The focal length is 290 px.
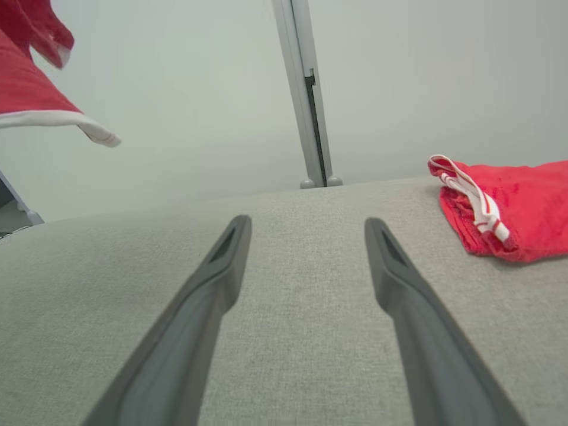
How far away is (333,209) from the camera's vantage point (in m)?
0.38

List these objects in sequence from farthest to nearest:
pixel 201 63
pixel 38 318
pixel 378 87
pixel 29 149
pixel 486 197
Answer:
pixel 29 149 → pixel 201 63 → pixel 378 87 → pixel 38 318 → pixel 486 197

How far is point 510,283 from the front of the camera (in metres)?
0.22

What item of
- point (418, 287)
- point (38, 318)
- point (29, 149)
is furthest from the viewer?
point (29, 149)

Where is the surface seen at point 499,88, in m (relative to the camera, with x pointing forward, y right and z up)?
(0.534, 0.438, 0.254)

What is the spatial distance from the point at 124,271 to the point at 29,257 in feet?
0.74

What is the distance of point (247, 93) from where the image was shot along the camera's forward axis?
25.97 inches

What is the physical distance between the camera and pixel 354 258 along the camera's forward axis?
286 mm

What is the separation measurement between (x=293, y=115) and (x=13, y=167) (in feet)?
2.98

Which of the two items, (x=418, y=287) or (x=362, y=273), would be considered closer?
(x=418, y=287)

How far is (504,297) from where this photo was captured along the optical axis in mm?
212

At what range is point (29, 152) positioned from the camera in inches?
35.16

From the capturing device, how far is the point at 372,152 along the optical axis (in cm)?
66.9

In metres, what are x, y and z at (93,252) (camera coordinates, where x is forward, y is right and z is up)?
(0.426, -0.266, -0.055)

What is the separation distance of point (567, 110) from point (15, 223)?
2409 mm

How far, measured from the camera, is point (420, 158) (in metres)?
0.65

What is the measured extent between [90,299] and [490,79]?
0.75 metres

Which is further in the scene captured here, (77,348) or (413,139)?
(413,139)

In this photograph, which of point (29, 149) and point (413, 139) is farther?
point (29, 149)

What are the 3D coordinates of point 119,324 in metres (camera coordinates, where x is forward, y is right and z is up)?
(0.288, -0.157, -0.107)

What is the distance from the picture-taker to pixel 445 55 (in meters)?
0.53

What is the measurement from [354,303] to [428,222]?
13.8cm

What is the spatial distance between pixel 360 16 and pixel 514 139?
42.3 cm
